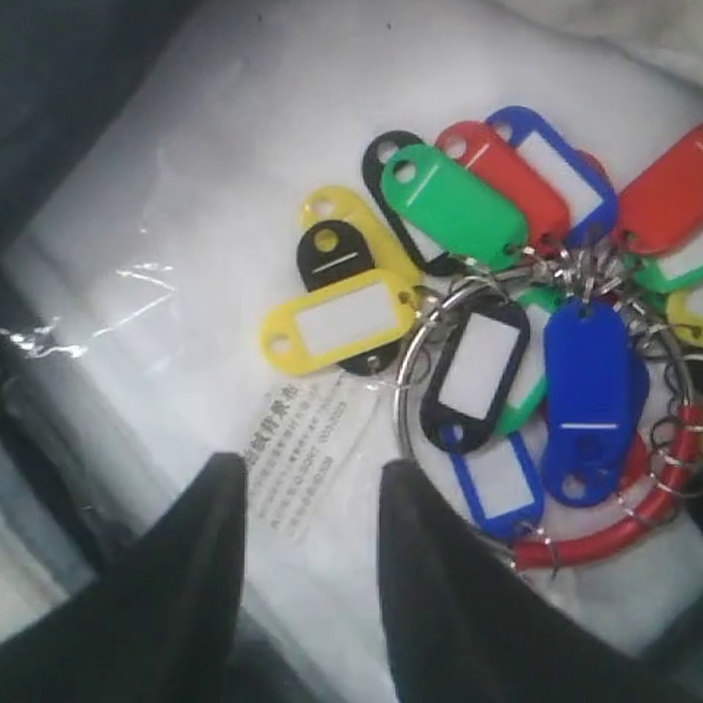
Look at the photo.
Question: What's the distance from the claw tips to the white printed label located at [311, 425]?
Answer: ~0.099 m

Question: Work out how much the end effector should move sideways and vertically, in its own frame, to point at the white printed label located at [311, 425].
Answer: 0.001 m right / 0.034 m down

